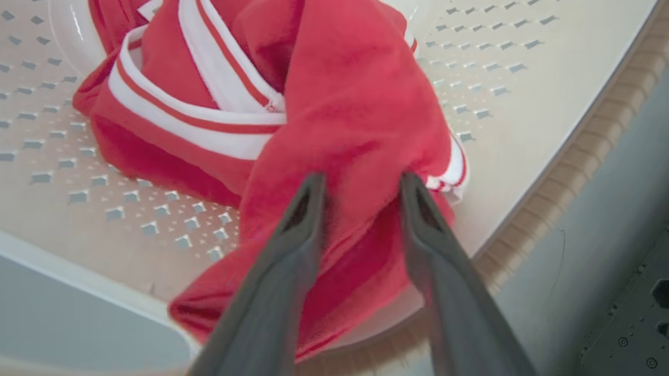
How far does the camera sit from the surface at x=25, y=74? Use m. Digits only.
0.139
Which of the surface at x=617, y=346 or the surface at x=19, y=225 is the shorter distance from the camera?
surface at x=19, y=225
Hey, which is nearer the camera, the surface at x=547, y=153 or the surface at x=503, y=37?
surface at x=547, y=153
